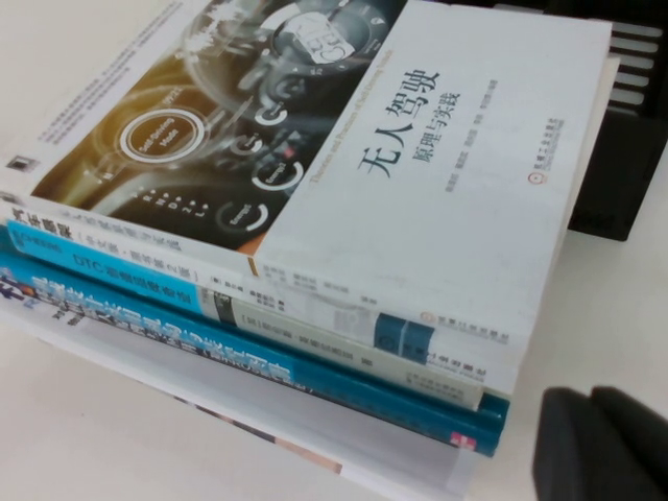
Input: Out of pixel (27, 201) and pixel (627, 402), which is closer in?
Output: Pixel (627, 402)
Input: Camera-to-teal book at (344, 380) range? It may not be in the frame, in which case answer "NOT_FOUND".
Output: 0.257 m
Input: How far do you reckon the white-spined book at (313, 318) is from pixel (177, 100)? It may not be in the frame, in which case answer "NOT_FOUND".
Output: 0.134 m
